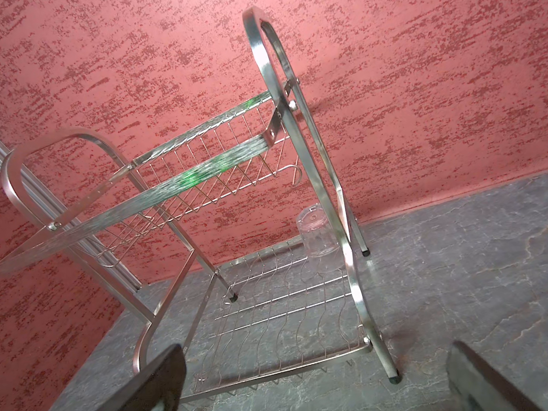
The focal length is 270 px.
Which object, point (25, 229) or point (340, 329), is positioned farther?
point (25, 229)

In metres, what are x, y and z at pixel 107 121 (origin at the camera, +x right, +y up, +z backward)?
(-0.352, 0.170, -0.639)

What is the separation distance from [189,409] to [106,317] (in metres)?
0.54

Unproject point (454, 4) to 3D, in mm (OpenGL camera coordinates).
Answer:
(284, 296, -384)

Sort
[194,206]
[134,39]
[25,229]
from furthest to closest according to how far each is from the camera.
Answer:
1. [25,229]
2. [194,206]
3. [134,39]

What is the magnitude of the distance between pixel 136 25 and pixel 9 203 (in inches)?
21.77

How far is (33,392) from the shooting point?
2.277 feet

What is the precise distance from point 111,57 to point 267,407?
0.63 metres

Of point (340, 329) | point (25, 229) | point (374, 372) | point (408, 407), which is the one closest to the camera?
point (408, 407)

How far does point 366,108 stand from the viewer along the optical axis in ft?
1.61

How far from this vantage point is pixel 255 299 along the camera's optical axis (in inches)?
23.02

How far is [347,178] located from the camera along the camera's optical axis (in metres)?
0.58

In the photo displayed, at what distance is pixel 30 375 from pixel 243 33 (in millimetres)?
844

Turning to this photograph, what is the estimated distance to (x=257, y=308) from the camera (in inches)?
22.08

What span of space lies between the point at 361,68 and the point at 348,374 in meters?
0.46

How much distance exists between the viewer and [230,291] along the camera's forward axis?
0.61m

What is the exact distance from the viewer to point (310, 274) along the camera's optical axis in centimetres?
56.2

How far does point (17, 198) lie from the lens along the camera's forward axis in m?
0.34

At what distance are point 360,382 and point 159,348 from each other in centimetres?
45.7

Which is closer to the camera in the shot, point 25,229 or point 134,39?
point 134,39

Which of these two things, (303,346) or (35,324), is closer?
(303,346)

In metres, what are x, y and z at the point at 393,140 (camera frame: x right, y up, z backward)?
(0.242, 0.123, -0.511)

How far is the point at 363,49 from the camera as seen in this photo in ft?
1.46
